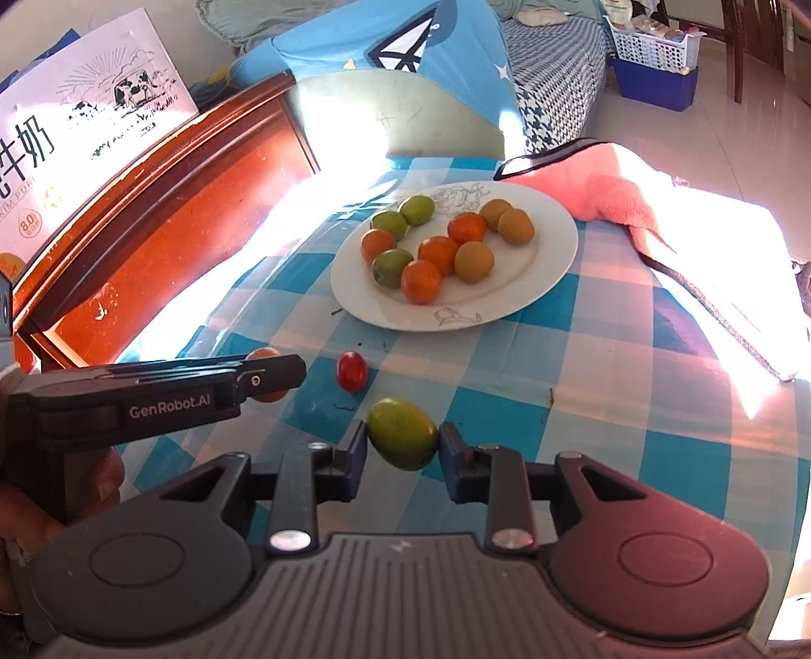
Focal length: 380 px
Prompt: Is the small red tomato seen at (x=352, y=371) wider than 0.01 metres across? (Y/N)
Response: Y.

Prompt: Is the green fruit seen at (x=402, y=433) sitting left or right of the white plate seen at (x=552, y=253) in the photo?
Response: Left.

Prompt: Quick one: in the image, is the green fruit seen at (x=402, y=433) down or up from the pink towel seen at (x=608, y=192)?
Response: Down.

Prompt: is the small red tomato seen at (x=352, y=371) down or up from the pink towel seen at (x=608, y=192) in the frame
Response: Down.

